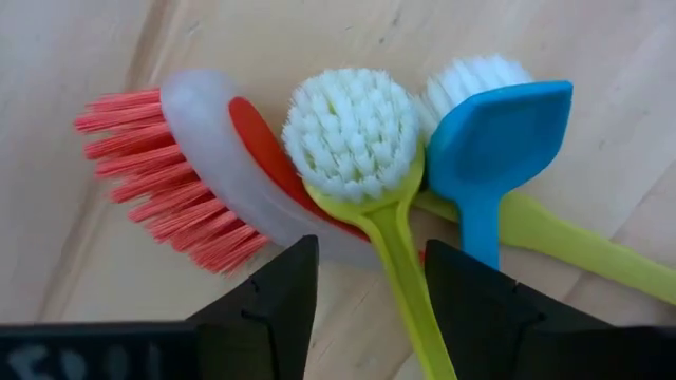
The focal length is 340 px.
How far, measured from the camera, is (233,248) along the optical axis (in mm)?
112

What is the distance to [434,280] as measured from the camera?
95mm

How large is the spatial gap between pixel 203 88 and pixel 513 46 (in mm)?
102

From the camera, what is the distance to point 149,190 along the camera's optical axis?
10.0 centimetres

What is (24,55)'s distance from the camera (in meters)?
0.109

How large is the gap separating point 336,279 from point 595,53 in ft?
0.409

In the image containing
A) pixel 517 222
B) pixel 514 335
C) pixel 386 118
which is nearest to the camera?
pixel 514 335

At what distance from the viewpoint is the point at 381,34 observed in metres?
0.113

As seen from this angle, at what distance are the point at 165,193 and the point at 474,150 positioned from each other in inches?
3.58

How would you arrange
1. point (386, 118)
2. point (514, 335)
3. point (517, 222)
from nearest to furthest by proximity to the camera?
point (514, 335)
point (386, 118)
point (517, 222)

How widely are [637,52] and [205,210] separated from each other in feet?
0.509

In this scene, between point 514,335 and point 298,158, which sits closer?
point 514,335

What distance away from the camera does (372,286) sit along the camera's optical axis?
0.460 feet

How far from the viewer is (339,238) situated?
111 mm

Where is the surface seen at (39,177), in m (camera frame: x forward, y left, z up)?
(0.121, 0.107, 0.006)

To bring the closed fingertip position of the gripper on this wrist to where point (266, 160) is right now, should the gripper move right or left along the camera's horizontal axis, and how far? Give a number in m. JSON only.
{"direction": "left", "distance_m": 0.031}

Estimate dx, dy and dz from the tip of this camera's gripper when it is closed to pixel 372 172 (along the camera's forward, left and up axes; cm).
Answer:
(-1.9, 0.2, 2.5)

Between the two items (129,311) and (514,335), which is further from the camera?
(129,311)

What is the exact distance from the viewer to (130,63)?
0.112 meters

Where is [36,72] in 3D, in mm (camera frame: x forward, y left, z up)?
(111, 100, 40)

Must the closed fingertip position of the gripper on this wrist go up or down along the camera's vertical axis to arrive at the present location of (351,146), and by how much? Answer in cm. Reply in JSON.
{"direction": "up", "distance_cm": 3.1}

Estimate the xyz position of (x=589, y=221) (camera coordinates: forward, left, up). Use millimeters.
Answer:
(136, -100, -11)

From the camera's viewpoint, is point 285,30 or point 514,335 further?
point 285,30

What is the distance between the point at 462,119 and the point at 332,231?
51mm

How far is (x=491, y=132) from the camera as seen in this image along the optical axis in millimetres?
93

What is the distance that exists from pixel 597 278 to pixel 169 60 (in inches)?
7.37

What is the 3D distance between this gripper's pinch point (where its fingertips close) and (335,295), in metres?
0.040
